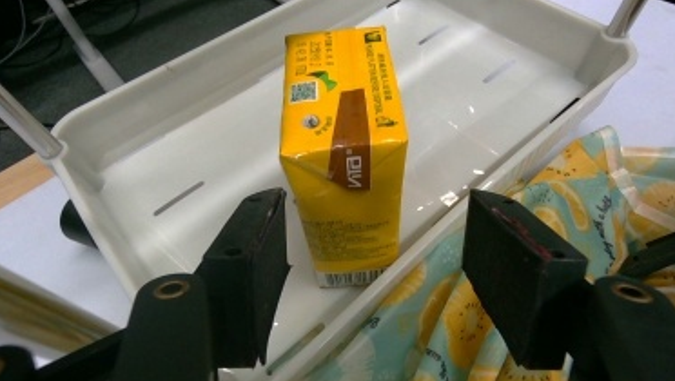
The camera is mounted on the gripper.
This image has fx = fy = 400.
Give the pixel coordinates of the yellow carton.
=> 345,153
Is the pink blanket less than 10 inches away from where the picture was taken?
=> No pink blanket in view, so I can't say.
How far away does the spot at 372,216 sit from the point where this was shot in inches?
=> 5.8 inches
